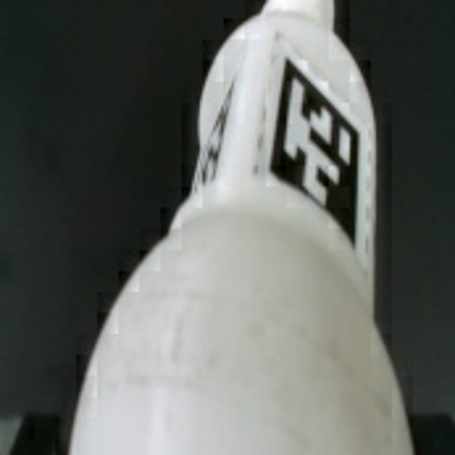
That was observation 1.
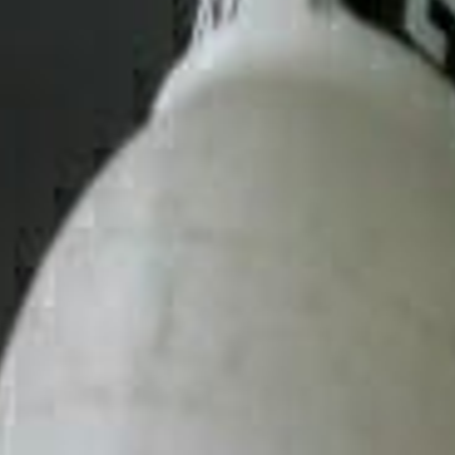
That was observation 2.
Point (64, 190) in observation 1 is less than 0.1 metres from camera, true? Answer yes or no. no
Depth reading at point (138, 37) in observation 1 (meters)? Somewhere near 0.195 metres.
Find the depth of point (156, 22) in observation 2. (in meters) About 0.268 metres from the camera.
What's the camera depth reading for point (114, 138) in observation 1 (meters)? About 0.187 metres from the camera.
